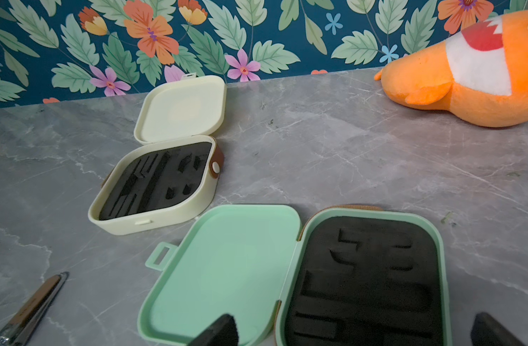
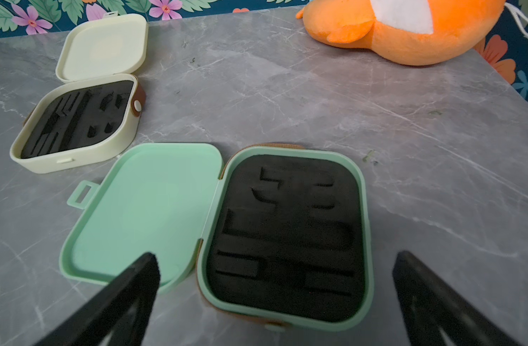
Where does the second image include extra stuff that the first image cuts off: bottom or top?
bottom
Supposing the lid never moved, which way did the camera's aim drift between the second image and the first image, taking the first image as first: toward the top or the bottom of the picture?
the bottom
